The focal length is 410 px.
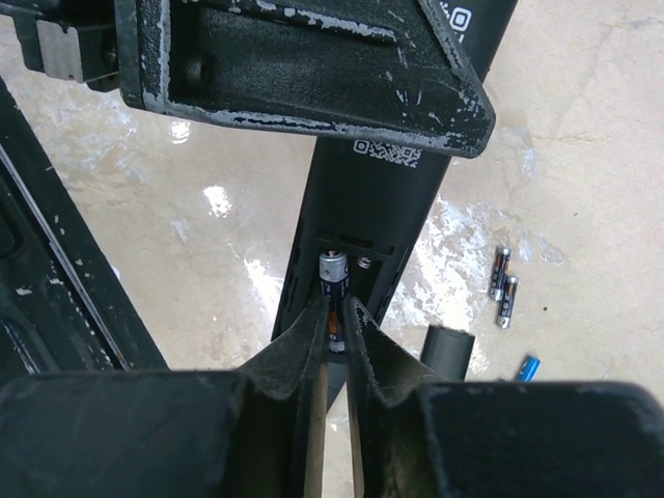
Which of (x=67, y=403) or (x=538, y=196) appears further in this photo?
(x=538, y=196)

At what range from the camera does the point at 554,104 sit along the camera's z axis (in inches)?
12.61

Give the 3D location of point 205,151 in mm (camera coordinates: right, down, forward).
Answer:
(-109, -84, 330)

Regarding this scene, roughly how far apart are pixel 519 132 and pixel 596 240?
0.108m

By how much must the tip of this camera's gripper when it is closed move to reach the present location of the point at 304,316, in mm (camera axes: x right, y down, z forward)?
(-9, 0, -30)

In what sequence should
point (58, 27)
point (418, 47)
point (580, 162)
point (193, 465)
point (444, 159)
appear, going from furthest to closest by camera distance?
1. point (580, 162)
2. point (444, 159)
3. point (418, 47)
4. point (58, 27)
5. point (193, 465)

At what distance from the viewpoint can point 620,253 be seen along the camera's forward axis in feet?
1.081

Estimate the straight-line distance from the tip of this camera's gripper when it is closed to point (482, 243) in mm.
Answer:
218

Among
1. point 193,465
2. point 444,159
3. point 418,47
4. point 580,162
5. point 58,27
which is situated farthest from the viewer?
point 580,162

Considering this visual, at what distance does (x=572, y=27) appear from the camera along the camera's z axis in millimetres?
315

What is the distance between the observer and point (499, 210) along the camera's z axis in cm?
32.9

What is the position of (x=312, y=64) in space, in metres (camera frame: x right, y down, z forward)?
(-0.006, -0.044, 0.093)

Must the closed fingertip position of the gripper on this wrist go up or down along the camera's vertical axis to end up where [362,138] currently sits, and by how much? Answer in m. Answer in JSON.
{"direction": "up", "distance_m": 0.047}

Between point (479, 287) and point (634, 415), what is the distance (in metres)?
0.316

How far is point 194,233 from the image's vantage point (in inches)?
13.26

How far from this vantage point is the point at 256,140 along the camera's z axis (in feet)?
1.078

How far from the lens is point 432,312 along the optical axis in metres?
0.338

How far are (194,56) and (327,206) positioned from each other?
0.053 metres

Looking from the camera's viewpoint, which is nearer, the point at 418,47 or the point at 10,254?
the point at 418,47

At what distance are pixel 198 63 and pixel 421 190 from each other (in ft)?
0.220

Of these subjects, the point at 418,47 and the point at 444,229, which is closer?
the point at 418,47

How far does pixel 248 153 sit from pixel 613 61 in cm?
29.7

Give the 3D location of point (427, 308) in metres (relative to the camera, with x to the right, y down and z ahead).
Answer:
(0.072, 0.044, 0.337)

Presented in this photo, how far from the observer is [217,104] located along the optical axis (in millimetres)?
89

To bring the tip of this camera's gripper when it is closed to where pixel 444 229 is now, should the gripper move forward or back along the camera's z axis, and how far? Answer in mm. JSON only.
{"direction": "forward", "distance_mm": 182}

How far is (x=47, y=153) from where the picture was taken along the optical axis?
0.334m

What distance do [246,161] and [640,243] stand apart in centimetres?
32.7
